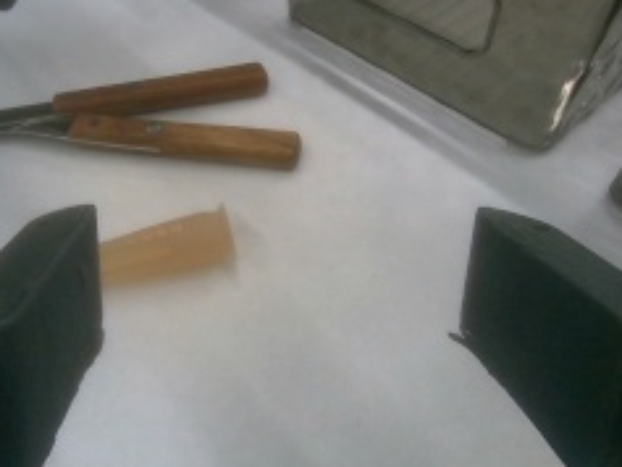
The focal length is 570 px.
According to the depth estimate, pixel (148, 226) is 0.202 metres from the camera.
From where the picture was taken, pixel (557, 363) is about 0.085 metres away.
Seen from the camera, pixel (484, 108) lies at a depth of 0.243 metres.
